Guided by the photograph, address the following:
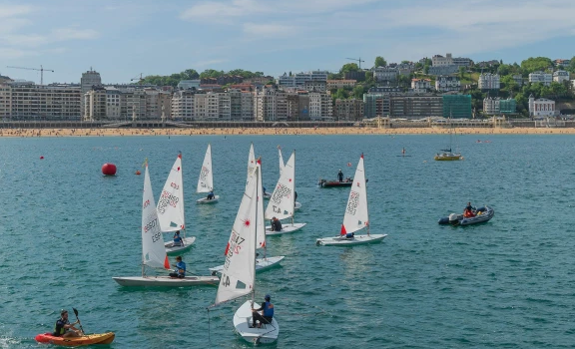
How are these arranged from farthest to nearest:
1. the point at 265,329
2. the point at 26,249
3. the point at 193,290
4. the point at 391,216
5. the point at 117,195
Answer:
1. the point at 117,195
2. the point at 391,216
3. the point at 26,249
4. the point at 193,290
5. the point at 265,329

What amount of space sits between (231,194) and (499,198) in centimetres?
2662

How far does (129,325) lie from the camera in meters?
30.0

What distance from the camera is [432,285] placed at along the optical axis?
121ft

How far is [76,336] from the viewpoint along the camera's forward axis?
27693 millimetres

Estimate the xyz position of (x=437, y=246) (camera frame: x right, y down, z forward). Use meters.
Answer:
(9.57, 4.62, 46.65)

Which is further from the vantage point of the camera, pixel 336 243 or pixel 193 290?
pixel 336 243

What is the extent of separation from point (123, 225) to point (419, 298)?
26.6 metres

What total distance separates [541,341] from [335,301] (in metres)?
9.24

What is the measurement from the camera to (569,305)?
3371 cm

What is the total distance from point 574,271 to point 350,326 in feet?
52.7

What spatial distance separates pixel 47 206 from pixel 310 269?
33976mm

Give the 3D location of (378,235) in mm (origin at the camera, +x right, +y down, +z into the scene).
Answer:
(6032, 4070, 48126)

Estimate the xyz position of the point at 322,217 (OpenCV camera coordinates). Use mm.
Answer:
(2852, 3526, 58557)

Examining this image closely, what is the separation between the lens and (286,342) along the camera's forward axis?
28478 mm

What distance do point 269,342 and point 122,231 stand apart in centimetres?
2540

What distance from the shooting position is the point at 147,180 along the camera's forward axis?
35460 millimetres

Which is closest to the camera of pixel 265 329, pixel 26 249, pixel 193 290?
pixel 265 329

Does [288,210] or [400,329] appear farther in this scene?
[288,210]

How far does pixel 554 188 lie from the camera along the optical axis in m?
80.4

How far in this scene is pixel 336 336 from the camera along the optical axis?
29.2m

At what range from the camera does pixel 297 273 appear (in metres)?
39.0

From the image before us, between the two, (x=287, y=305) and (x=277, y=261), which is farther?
(x=277, y=261)
